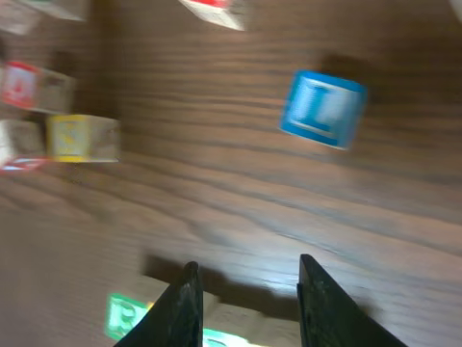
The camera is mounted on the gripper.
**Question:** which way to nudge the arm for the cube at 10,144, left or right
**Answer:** left

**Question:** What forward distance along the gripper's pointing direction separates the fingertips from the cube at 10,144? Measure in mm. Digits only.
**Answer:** 135

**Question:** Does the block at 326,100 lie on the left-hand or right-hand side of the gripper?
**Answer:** right

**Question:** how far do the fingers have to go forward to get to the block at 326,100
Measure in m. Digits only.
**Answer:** 0.071

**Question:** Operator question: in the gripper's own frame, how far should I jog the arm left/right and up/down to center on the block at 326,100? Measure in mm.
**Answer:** right: 38, then up: 42

